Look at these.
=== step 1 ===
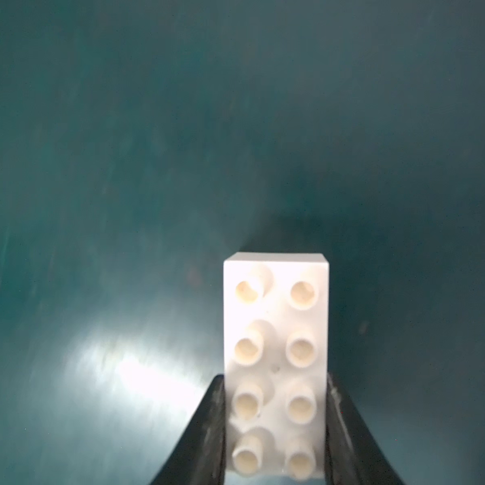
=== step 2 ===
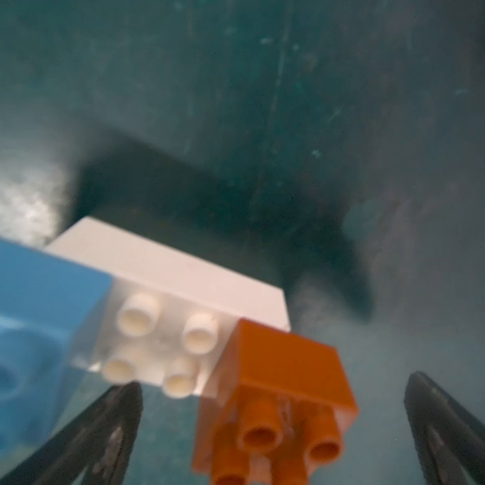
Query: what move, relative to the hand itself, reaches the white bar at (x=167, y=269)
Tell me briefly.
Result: 1in left, 2in up and 0in forward in the gripper frame.
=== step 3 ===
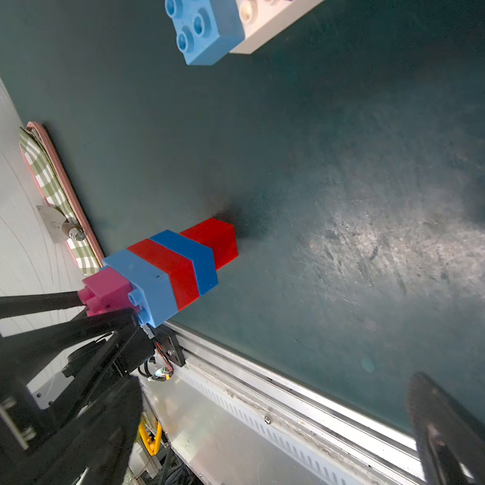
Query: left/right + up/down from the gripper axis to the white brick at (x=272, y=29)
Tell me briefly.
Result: 0in right and 5in up in the gripper's frame.
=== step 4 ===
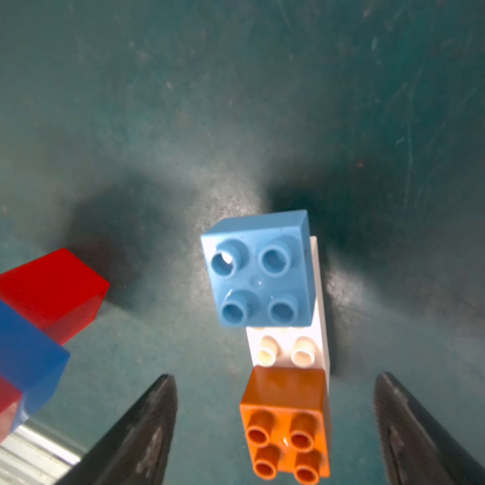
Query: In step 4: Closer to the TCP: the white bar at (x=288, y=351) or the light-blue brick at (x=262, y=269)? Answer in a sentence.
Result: The closer one is the white bar.
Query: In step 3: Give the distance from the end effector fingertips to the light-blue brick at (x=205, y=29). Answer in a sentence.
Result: Distance is 6in.
